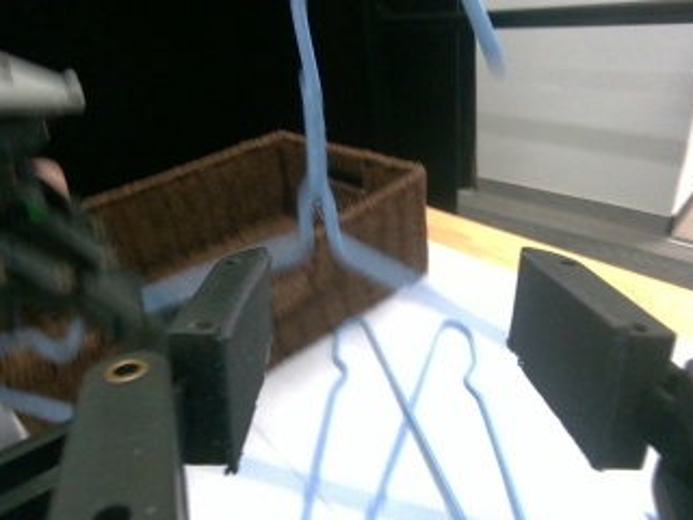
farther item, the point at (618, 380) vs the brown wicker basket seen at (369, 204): brown wicker basket seen at (369, 204)
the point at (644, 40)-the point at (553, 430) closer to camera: point at (553, 430)
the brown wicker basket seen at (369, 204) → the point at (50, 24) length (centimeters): 64
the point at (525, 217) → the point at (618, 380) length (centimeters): 192
